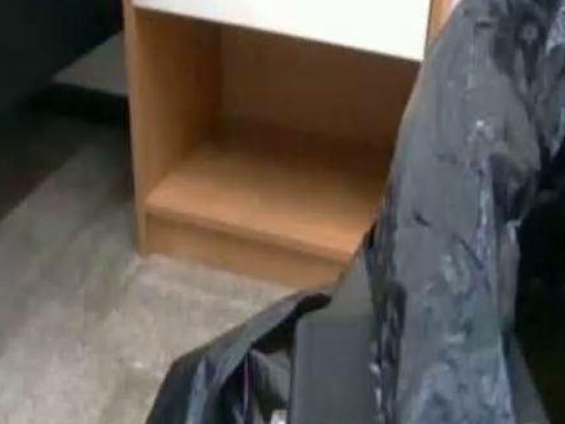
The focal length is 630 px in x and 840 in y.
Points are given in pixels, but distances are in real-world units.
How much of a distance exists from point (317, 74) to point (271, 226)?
0.292 meters

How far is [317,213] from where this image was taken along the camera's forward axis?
0.923m

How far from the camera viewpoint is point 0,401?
0.718m

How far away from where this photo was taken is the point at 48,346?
2.603 ft

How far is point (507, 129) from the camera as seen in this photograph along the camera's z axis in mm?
115

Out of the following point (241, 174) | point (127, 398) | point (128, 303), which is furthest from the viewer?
point (241, 174)

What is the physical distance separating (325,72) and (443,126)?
3.270ft

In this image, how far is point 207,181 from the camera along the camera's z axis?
983 mm

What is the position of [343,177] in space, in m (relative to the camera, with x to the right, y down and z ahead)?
(0.097, -0.040, 1.008)

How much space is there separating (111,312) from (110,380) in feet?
0.361

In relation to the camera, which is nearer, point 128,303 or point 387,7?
point 387,7

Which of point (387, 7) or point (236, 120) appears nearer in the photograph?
point (387, 7)

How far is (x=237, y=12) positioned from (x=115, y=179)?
1.351 ft

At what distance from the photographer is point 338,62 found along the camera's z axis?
1.083 meters

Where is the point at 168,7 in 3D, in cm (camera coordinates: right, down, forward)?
(-14.0, -18.9, 82.6)

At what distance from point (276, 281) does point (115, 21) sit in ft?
1.296

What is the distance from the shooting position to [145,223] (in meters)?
0.941

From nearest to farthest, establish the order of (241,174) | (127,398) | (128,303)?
(127,398) < (128,303) < (241,174)

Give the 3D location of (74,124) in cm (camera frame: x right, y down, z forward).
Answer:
(-39.5, -12.2, 126.5)

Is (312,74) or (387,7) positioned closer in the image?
(387,7)

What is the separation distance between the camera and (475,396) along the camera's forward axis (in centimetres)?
8.9

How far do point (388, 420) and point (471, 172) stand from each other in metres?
0.036

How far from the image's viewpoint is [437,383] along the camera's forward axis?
91mm
